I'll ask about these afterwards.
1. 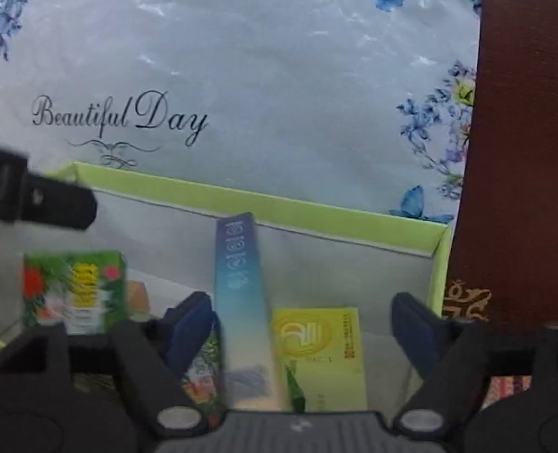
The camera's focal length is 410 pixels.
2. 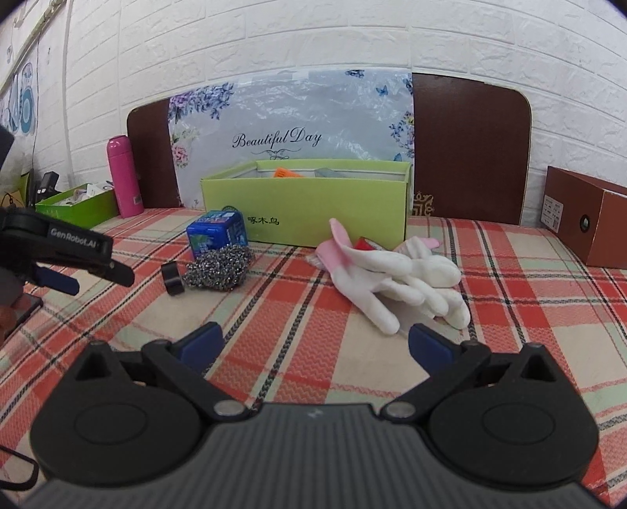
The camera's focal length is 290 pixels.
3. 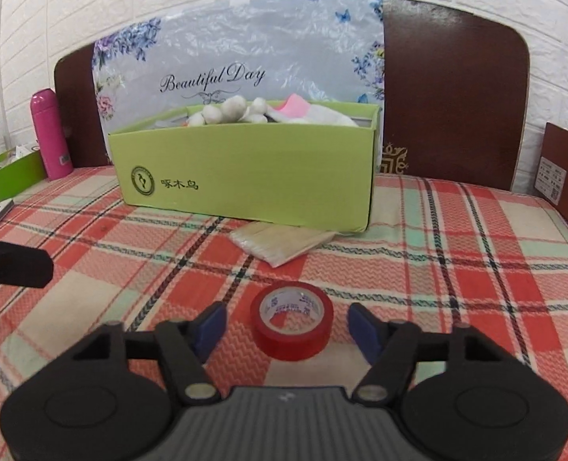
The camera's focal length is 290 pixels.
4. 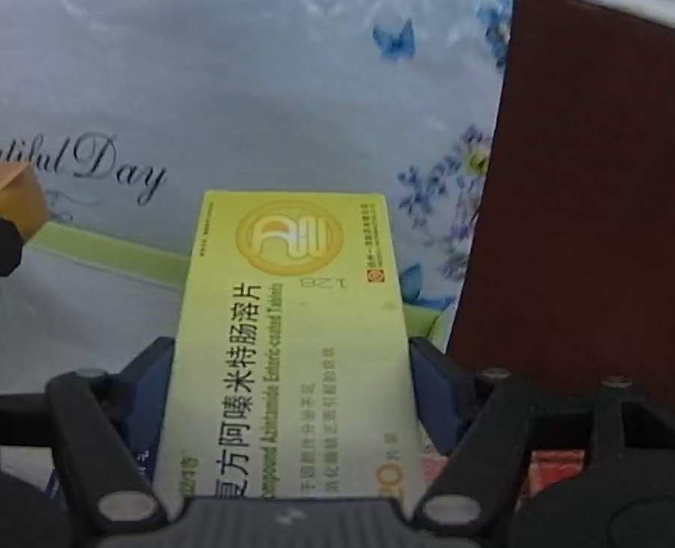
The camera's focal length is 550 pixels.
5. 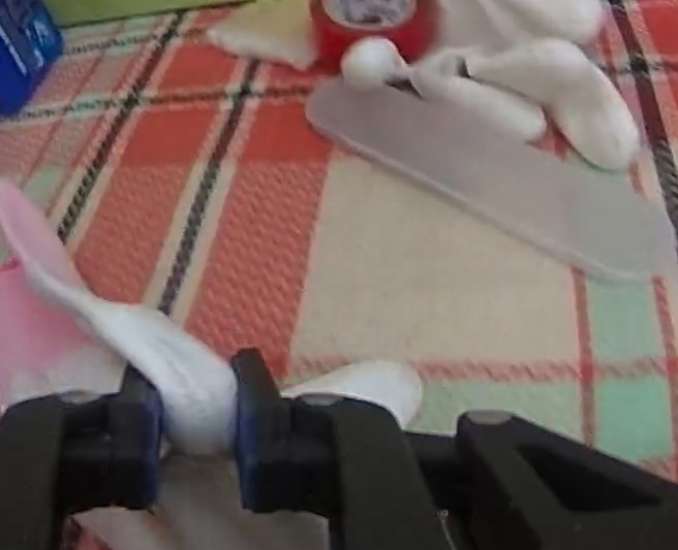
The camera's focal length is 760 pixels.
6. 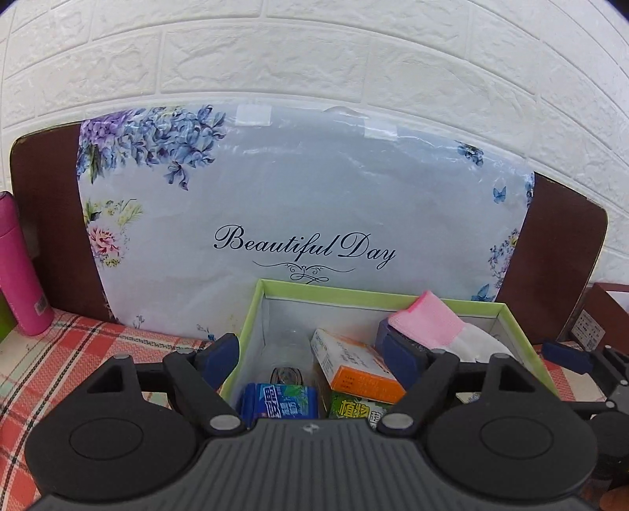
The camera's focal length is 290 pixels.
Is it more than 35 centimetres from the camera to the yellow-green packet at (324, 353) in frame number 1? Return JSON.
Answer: {"value": false}
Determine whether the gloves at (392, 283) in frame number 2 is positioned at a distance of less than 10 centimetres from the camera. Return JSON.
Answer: {"value": false}
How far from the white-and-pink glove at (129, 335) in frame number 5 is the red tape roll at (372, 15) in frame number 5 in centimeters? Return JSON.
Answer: {"value_cm": 18}
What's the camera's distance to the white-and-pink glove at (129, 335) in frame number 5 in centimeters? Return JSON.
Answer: {"value_cm": 14}
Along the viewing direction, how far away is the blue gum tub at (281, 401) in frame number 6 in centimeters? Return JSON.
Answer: {"value_cm": 20}
